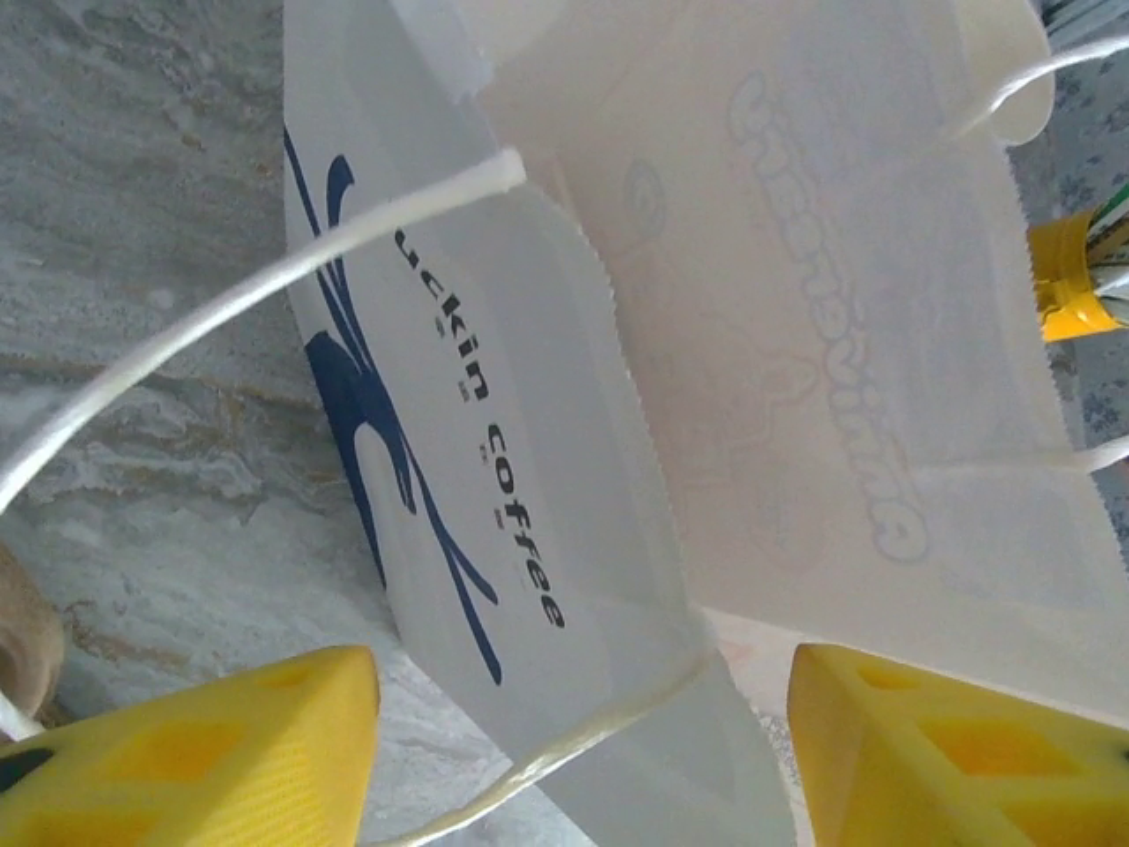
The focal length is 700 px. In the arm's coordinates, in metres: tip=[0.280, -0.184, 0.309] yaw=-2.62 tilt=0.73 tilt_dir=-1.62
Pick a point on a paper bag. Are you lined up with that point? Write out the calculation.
Paper bag: at (801, 224)
Going straight down, the gripper lands at: (333, 569)
Gap right in the image ≈ 0.083 m
Gap up in the image ≈ 0.098 m
Image right, in the arm's axes = (cos(yaw), sin(yaw)) = (cos(-2.62), sin(-2.62)) = (-0.867, -0.498)
Image up, in the arm's axes = (-sin(yaw), cos(yaw)) = (0.498, -0.867)
Move = gap right × image right + gap up × image up = 0.083 × (-0.867, -0.498) + 0.098 × (0.498, -0.867) = (-0.023, -0.126) m
Goal = tip + move = (0.280, -0.184) + (-0.023, -0.126) = (0.257, -0.310) m
Length of the move = √((-0.023)² + (-0.126)²) = 0.128 m
Lined up (within 0.02 m)? 0.128 ≥ 0.02, so no
